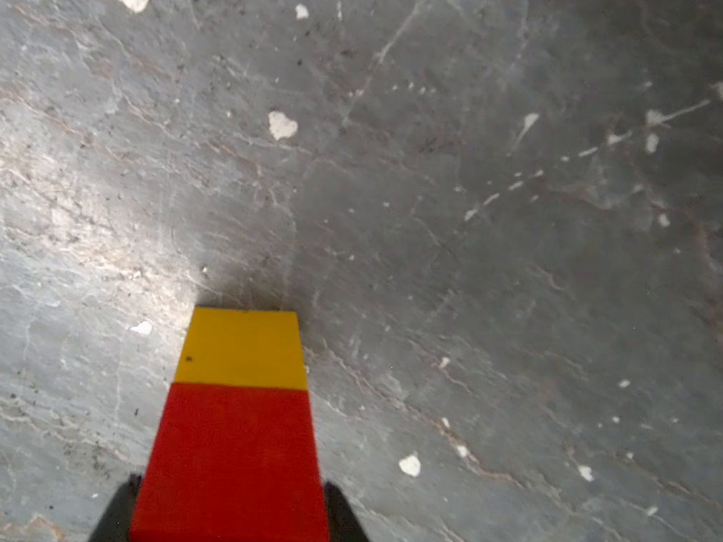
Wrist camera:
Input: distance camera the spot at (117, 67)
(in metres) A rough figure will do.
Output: The spot at (117, 67) sits about 0.11 m away.
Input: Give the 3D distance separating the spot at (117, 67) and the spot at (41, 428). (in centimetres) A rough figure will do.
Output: I'd say 11 cm.
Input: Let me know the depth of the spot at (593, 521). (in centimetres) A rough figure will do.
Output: About 19 cm.
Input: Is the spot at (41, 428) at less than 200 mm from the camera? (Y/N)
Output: Y.
